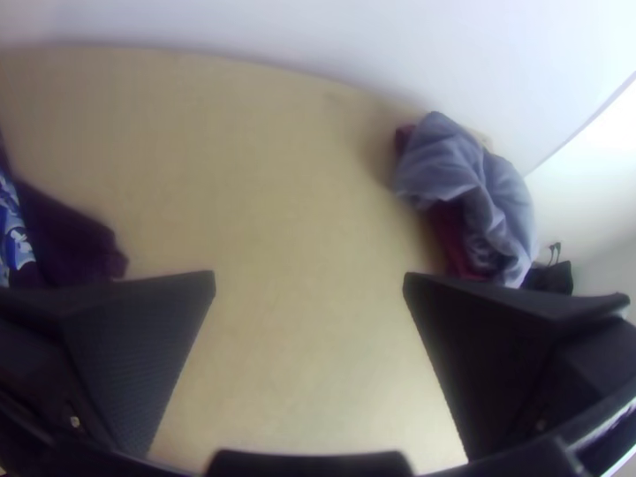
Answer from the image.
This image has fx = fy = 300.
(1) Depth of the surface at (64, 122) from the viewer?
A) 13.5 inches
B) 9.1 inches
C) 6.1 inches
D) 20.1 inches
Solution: A
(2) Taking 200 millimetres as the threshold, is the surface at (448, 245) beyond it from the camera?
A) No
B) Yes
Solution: B
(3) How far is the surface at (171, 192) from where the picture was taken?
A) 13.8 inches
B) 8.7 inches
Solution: A
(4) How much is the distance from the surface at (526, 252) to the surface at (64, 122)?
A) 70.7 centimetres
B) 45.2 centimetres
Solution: A
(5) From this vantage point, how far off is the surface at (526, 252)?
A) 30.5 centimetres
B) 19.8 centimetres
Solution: A
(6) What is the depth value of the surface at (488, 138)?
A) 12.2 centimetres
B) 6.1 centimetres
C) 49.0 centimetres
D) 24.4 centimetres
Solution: C
